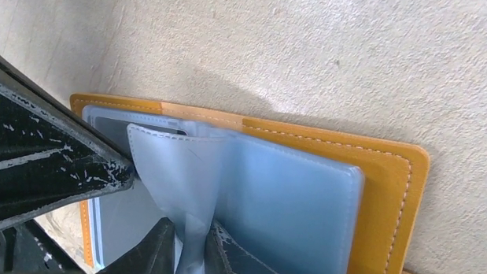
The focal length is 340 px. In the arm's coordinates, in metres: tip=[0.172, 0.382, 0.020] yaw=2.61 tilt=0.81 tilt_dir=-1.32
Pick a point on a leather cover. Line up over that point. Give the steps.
Leather cover: at (392, 162)
Going straight down, the gripper lands at: (190, 228)
Gap right in the image ≈ 0.071 m
Gap up in the image ≈ 0.041 m
Image right, in the arm's axes = (cos(yaw), sin(yaw)) = (cos(2.61), sin(2.61)) = (-0.862, 0.507)
Image up, in the arm's axes = (-sin(yaw), cos(yaw)) = (-0.507, -0.862)
Move = gap right × image right + gap up × image up = 0.071 × (-0.862, 0.507) + 0.041 × (-0.507, -0.862) = (-0.082, 0.001) m
Goal = tip + move = (0.172, 0.382) + (-0.082, 0.001) = (0.090, 0.383) m
Distance to move = √((-0.082)² + 0.001²) = 0.082 m
Lined up before the move (within 0.02 m)? 0.082 ≥ 0.02, so no
